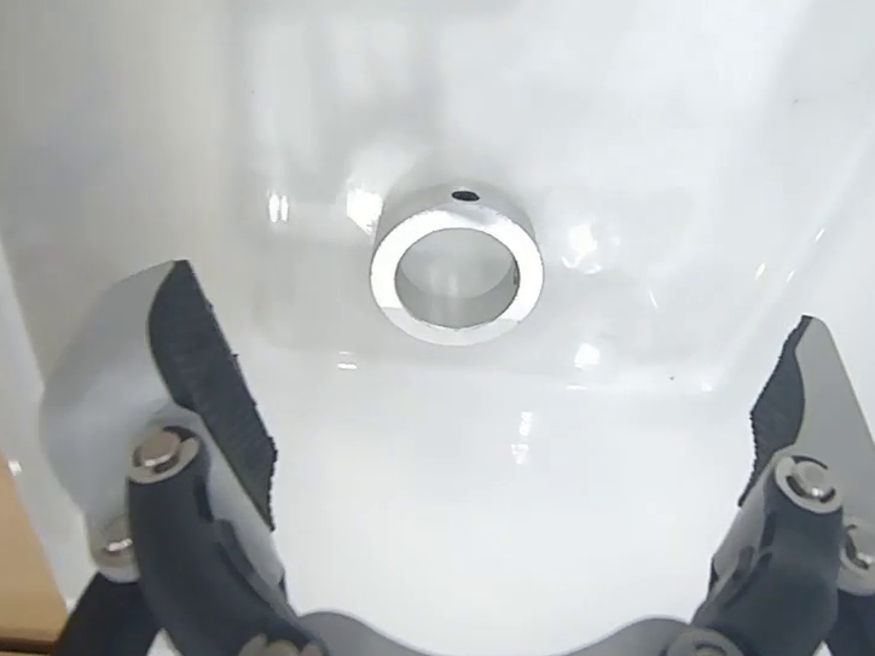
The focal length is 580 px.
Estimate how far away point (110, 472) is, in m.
0.083
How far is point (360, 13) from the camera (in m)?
0.138
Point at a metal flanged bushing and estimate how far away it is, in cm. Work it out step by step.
Pixel: (455, 257)
Opposite edges: (371, 290), (534, 240)
Apparent size = sqrt((534 - 371)^2 + (290 - 240)^2) = 170 px
Actual size: about 5.0 cm
Depth = focal length * actual size / apparent size = 580 * 5.0 / 170 = 17.1 cm
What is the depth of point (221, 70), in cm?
14.2
